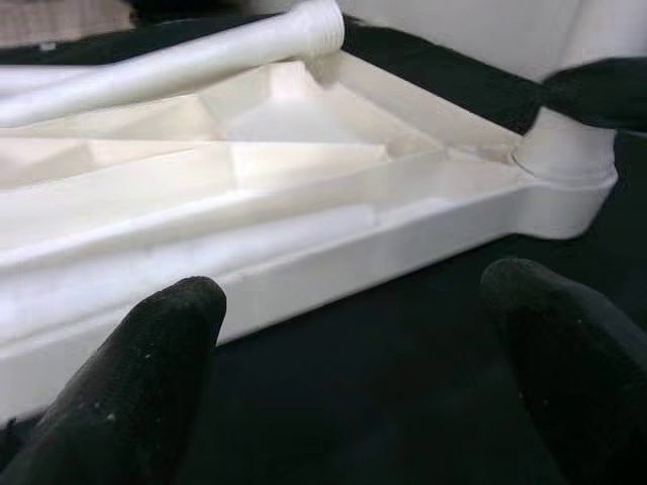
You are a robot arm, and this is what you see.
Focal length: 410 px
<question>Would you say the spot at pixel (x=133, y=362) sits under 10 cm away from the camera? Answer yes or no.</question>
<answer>yes</answer>
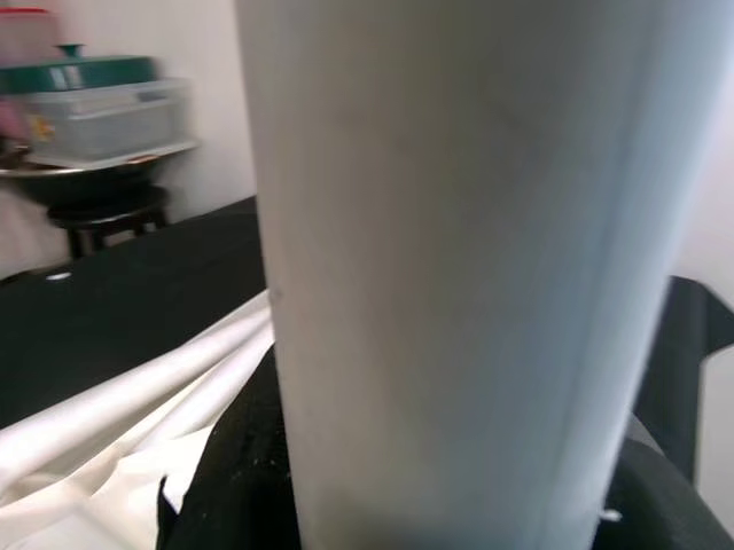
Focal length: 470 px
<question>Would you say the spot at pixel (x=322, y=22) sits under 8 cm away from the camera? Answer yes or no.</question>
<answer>yes</answer>
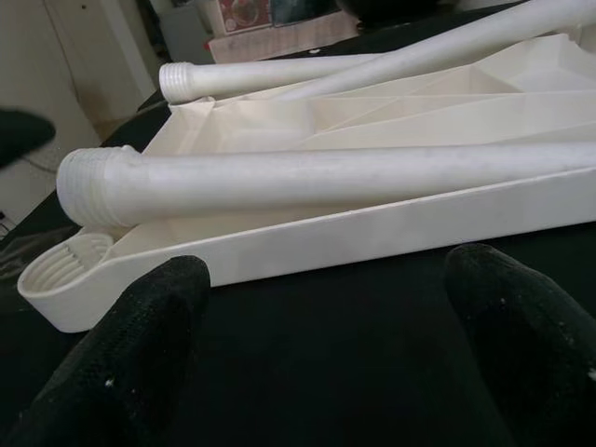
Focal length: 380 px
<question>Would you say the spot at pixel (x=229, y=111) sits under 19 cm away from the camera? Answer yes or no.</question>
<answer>no</answer>
